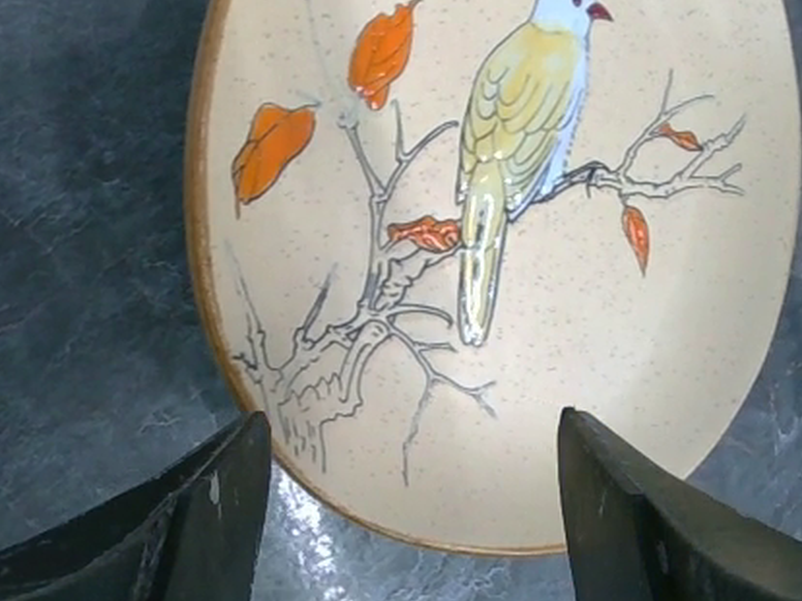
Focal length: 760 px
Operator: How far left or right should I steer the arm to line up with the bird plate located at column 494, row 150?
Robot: 2.1 centimetres to the right, approximately.
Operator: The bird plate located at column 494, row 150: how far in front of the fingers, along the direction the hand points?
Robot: Close to 8.3 centimetres.
